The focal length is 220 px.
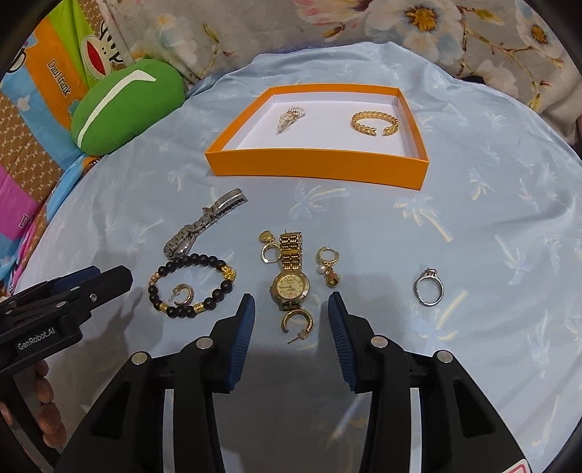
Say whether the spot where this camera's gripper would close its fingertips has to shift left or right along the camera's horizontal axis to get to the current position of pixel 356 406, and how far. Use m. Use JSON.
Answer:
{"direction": "right", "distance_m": 0.033}

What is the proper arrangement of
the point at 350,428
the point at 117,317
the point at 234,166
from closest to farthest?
1. the point at 350,428
2. the point at 117,317
3. the point at 234,166

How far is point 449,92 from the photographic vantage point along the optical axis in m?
0.25

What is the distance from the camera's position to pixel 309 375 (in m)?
0.11

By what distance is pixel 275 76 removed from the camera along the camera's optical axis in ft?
1.23

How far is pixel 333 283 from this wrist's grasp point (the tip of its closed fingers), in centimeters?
2.8

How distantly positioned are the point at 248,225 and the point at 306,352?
106mm

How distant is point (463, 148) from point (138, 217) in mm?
394

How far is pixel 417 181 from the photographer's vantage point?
16.3cm

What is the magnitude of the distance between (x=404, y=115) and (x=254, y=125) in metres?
0.20

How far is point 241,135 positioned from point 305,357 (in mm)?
254

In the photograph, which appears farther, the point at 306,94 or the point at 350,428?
the point at 306,94

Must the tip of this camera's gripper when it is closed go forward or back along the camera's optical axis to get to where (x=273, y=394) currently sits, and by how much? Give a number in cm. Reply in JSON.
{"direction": "back", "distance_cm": 2.6}

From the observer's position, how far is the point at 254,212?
18.3 cm

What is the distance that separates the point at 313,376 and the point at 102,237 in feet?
0.92

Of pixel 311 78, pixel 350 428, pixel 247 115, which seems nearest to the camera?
pixel 350 428

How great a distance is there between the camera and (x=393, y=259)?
0.457 feet

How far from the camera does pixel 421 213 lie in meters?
0.16

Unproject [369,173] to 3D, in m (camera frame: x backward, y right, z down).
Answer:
(-0.173, 0.064, -0.059)

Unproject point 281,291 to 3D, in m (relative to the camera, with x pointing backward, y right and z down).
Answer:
(-0.133, -0.007, 0.028)

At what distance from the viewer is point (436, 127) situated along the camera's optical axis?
22.3cm

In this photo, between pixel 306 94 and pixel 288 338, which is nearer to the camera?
pixel 288 338

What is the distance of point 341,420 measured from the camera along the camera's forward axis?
8.9cm

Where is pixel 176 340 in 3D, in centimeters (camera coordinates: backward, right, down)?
(-12.8, -7.8, 6.4)

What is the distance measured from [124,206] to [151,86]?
0.41 meters

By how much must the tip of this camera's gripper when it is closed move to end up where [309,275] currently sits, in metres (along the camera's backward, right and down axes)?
(-0.014, 0.010, -0.017)

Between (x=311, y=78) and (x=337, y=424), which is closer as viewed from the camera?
(x=337, y=424)
